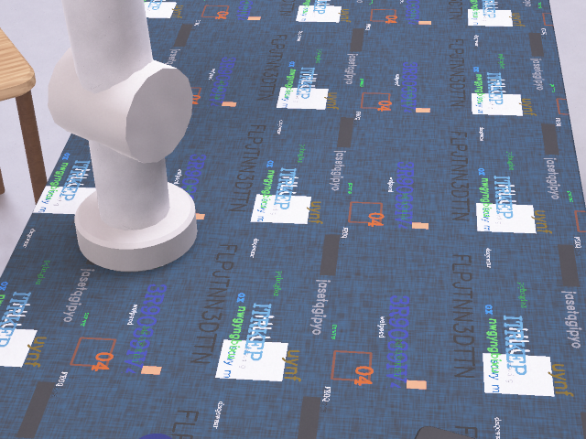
the point at (189, 214) or the point at (241, 27) farther away: the point at (241, 27)
the point at (134, 226) camera distance: 1.116 m
depth to the point at (100, 215): 1.139 m
more remote of the point at (113, 123) and the point at (303, 108): the point at (303, 108)
range to the point at (119, 231): 1.117 m
